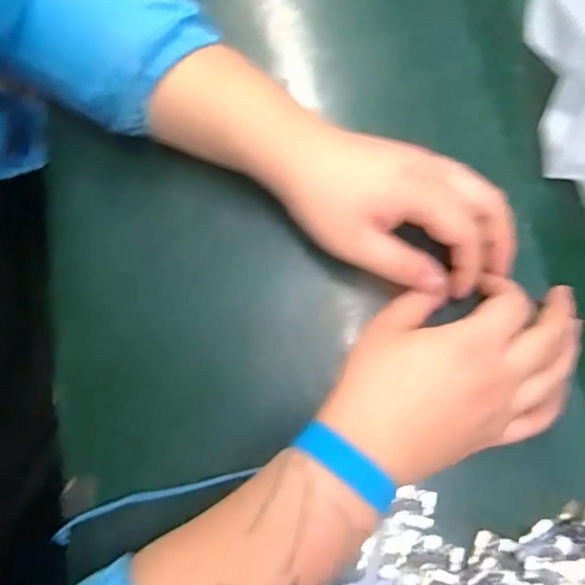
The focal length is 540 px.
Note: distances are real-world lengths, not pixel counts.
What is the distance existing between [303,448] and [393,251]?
13.2 cm

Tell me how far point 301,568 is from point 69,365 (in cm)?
20.8

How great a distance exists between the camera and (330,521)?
292 mm

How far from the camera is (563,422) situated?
376 mm

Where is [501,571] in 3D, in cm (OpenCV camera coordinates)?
(12.8, 17.0, 33.9)

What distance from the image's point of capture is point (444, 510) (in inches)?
14.40

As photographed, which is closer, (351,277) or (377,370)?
(377,370)

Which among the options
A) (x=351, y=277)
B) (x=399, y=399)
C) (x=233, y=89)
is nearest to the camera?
(x=399, y=399)

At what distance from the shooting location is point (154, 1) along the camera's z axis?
371 mm

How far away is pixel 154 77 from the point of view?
35.8cm

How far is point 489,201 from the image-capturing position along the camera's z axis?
0.342m

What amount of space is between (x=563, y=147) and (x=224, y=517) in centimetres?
31.8

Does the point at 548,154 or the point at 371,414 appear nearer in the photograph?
the point at 371,414

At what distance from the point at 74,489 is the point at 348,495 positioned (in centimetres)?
19.2

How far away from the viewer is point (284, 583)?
11.32 inches

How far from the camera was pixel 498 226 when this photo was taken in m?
0.351

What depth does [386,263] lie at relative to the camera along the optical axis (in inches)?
13.56

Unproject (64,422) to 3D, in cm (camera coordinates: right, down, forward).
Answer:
(-15.6, 8.8, 37.7)

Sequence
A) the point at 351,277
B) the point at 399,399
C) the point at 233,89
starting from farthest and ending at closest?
the point at 351,277
the point at 233,89
the point at 399,399

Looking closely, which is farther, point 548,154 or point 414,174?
point 548,154

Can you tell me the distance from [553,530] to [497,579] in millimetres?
47

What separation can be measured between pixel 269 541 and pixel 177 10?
0.343 meters

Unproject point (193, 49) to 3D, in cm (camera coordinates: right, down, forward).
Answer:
(-6.8, -16.8, 36.3)
